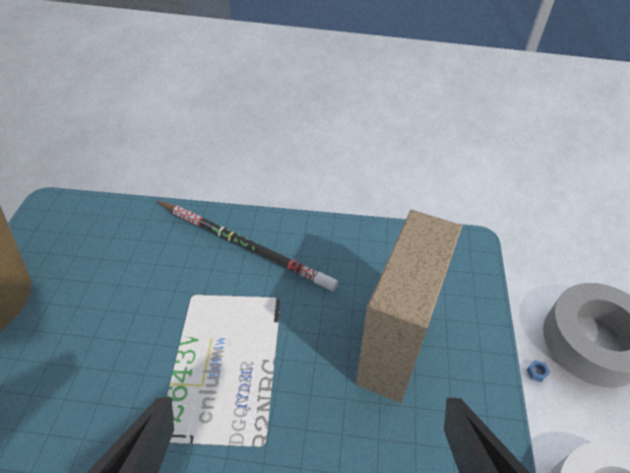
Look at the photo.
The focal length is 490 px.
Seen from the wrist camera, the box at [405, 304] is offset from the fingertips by 39mm to the right.
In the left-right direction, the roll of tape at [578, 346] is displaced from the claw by 140mm to the right.
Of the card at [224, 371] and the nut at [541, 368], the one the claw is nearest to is the card.
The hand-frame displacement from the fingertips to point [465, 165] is 119mm to the right, 28mm up and 270mm forward.
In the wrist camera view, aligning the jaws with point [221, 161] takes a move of 69mm to the left and 30mm up.
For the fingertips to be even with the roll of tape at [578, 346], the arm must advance 124mm.
